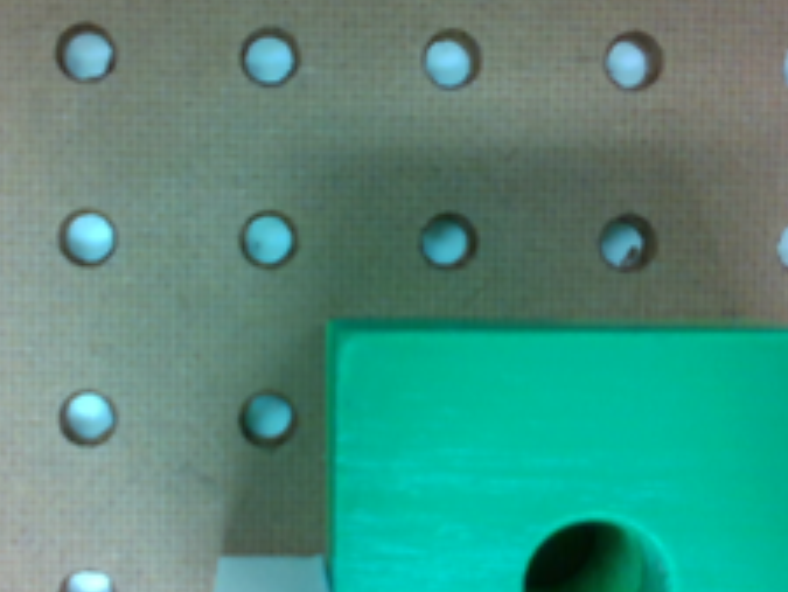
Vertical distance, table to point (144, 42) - 0.0cm
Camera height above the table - 15.1cm
